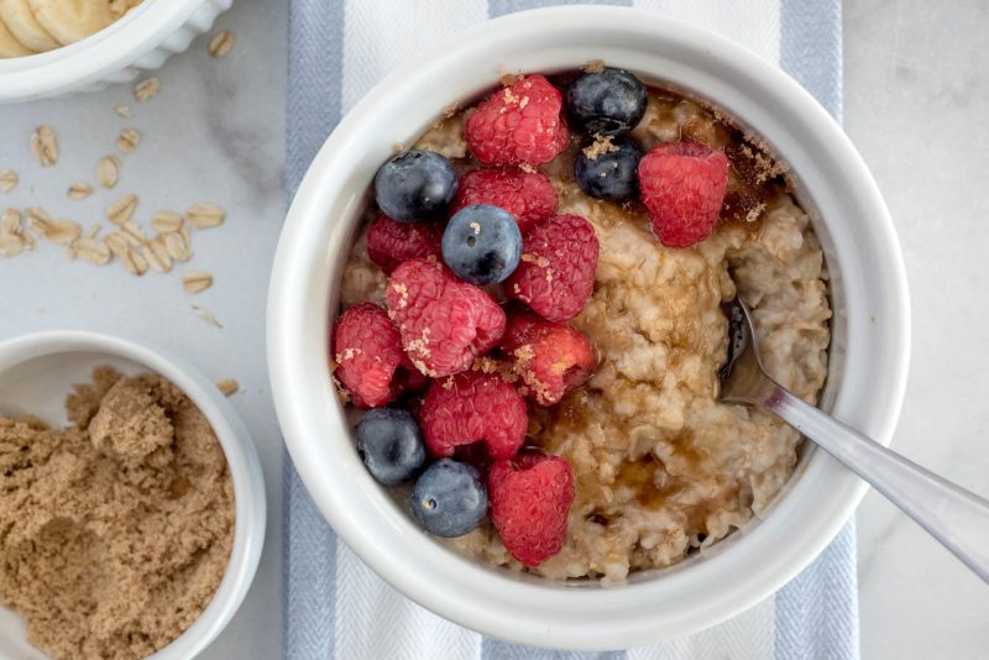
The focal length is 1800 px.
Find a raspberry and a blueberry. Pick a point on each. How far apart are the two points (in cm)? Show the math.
Raspberry: at (441, 318), depth: about 34.0 cm
Blueberry: at (414, 186), depth: about 34.6 cm
Offset in the image plane: about 2.6 cm
Depth offset = 34.6 - 34.0 = 0.6 cm
Total distance = sqrt(offset in the image plane^2 + depth offset^2) = sqrt(2.6^2 + 0.6^2) = 2.7 cm
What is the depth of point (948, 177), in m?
0.425
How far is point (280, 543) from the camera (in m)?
0.423
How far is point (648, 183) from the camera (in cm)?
35.0
